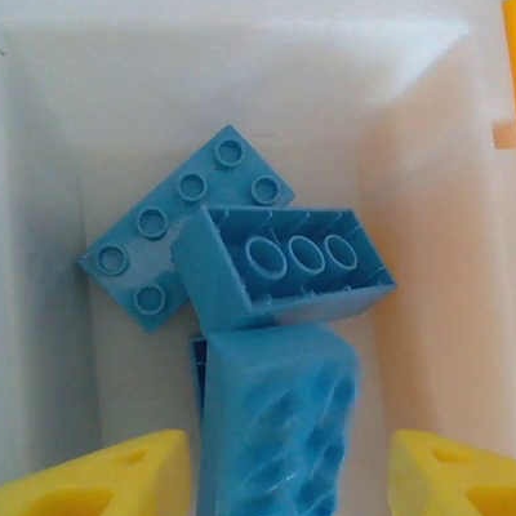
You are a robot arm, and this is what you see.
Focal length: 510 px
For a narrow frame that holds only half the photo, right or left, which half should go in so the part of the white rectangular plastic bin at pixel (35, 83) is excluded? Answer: Right.
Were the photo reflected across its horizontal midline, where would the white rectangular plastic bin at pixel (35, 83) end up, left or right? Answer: Left.
